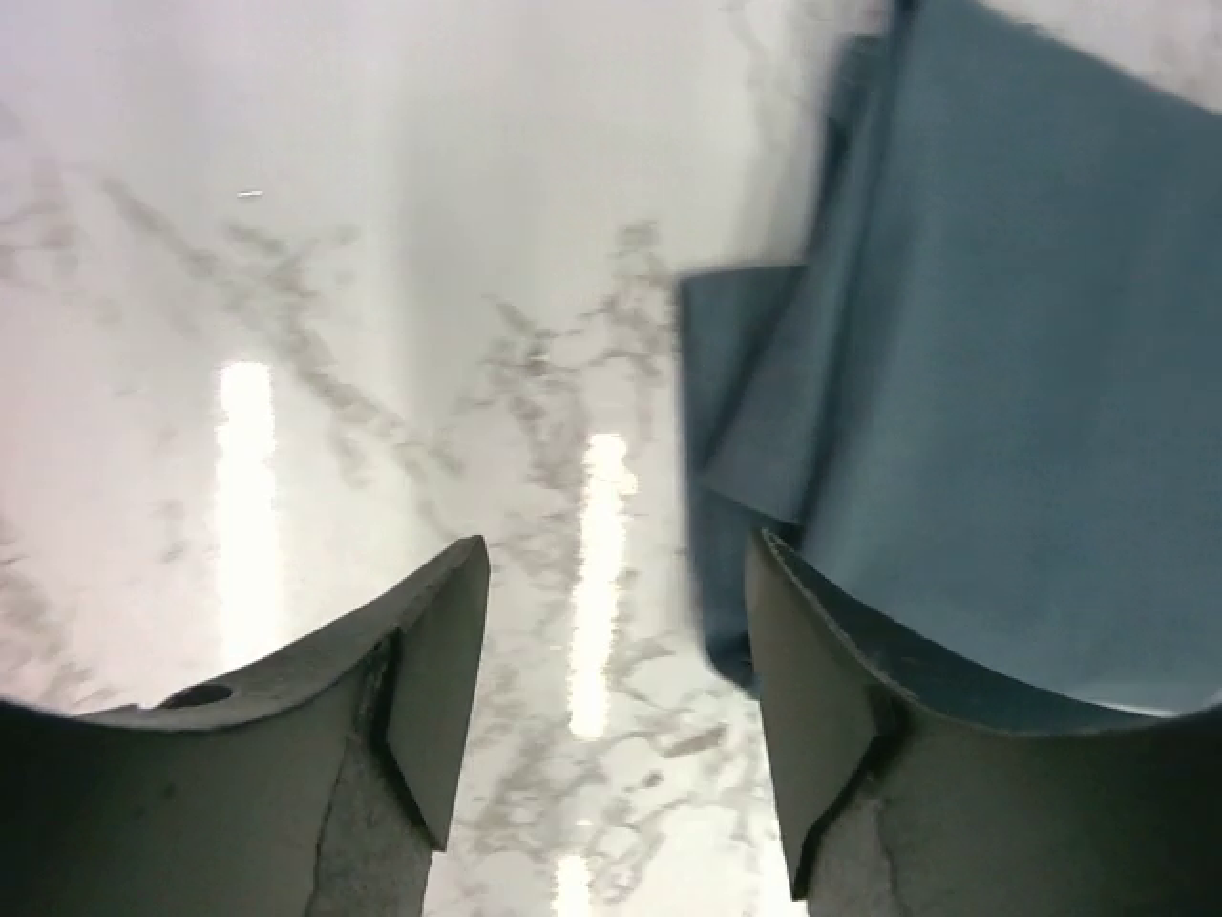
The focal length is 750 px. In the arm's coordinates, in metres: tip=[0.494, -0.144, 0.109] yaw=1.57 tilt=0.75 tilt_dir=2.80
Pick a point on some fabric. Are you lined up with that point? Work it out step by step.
Fabric: pixel (974, 415)
Going straight down, the gripper lands at: (530, 469)
Offset right in the picture ≈ 0.143 m
Offset up in the picture ≈ 0.014 m
Picture right, in the arm's axes = (cos(yaw), sin(yaw)) = (cos(1.57), sin(1.57)) = (0.001, 1.000)
Picture up, in the arm's axes = (-sin(yaw), cos(yaw)) = (-1.000, 0.001)
Move = offset right × picture right + offset up × picture up = 0.143 × (0.001, 1.000) + 0.014 × (-1.000, 0.001) = (-0.014, 0.143) m
Target = tip + move = (0.494, -0.144) + (-0.014, 0.143) = (0.480, -0.001) m
Distance to move = √((-0.014)² + 0.143²) = 0.144 m
Lined up (within 0.02 m)? 0.144 ≥ 0.02, so no
